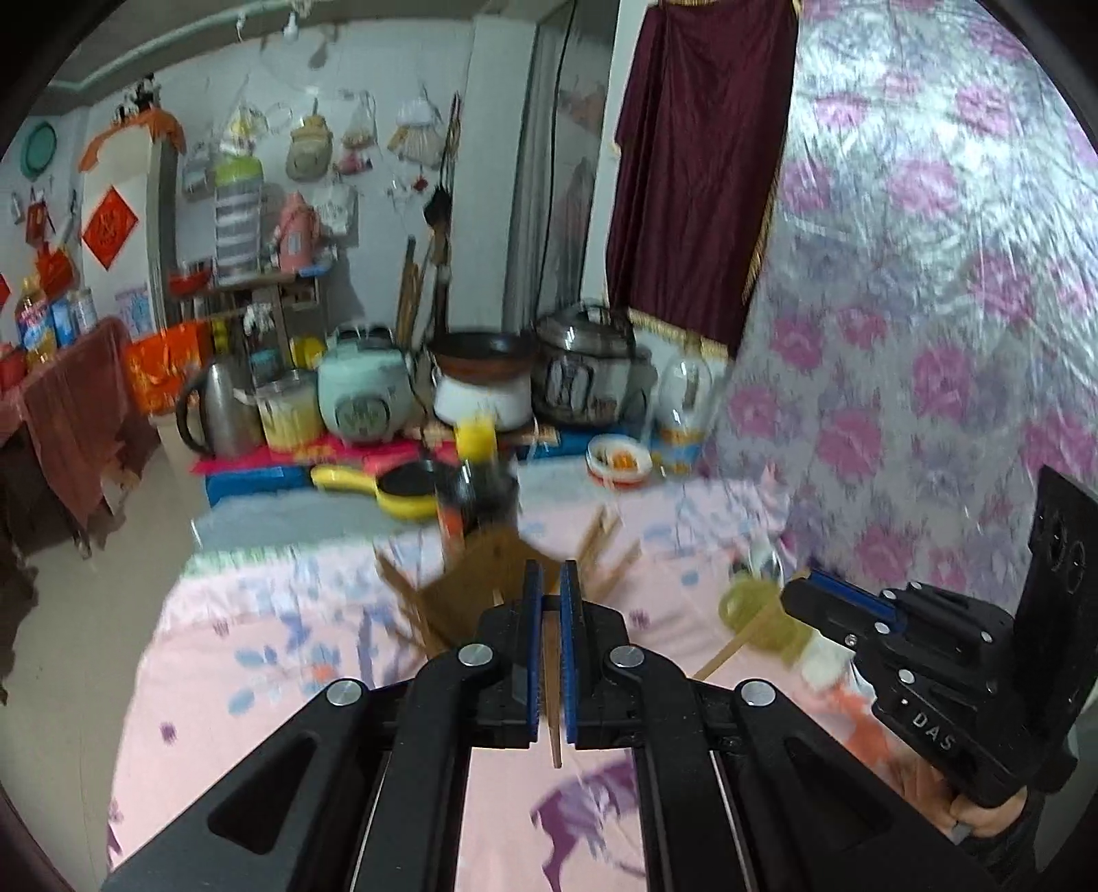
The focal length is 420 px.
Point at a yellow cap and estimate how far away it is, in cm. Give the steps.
Pixel: (474, 435)
Edge pixels: (472, 417), (479, 463)
Size in the image = sqrt((479 - 472)**2 + (463 - 417)**2) = 47 px
True size ~ 3.8 cm
Distance = focal length * true size / size in the image = 420 * 3.8 / 47 = 34.0 cm
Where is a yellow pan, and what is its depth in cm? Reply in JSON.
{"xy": [402, 490], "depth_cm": 66.7}
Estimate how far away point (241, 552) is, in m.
0.535
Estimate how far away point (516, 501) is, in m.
0.370
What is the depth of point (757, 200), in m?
0.558
